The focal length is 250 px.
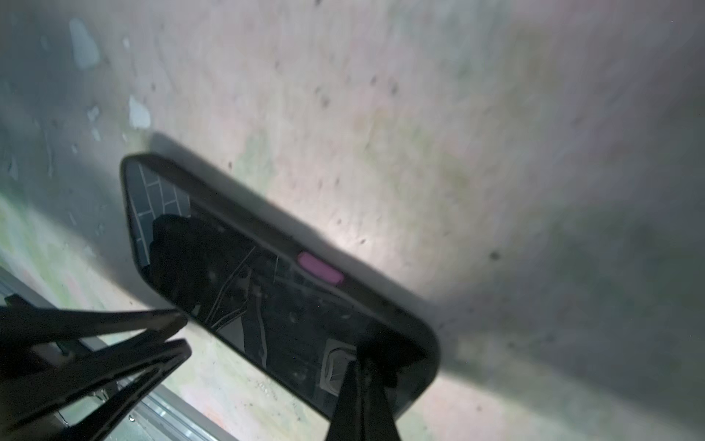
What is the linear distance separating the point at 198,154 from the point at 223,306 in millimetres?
65

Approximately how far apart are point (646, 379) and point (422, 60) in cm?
10.0

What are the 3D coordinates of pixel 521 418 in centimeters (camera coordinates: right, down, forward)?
(5.8, 6.2, 8.8)

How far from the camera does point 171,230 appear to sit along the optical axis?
4.45 inches

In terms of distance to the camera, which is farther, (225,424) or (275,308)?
(225,424)

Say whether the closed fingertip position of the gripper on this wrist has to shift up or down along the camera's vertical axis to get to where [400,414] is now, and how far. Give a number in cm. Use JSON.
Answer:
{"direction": "down", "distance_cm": 2.0}

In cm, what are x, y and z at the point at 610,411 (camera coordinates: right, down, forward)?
(7.6, 5.1, 7.5)

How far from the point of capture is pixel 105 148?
0.128 metres

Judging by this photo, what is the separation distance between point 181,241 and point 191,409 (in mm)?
196

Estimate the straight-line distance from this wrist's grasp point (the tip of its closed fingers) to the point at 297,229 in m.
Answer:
0.056

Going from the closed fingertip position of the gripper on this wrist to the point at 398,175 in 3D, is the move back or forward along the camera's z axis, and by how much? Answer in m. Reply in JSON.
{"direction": "back", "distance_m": 0.020}

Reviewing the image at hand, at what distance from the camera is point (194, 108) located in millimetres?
96

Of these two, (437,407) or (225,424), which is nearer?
(437,407)

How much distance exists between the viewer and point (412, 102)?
0.066 m

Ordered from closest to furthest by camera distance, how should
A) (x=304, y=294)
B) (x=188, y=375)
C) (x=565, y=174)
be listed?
(x=565, y=174), (x=304, y=294), (x=188, y=375)

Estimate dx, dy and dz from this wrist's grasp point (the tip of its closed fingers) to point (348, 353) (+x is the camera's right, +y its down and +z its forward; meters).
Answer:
(-0.003, -0.005, 0.005)

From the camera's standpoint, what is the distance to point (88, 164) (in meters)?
0.140

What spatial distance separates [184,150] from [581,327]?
0.153 meters

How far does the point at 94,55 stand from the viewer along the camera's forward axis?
0.106 m

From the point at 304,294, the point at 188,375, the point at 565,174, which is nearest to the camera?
the point at 565,174

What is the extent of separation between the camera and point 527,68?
0.180 feet

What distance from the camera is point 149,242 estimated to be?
0.404 feet

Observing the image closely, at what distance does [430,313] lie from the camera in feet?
0.286

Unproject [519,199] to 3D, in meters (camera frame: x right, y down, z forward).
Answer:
(0.042, -0.008, 0.064)

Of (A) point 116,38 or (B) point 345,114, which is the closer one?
(B) point 345,114

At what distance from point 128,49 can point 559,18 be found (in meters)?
0.142

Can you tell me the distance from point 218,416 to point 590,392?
245mm
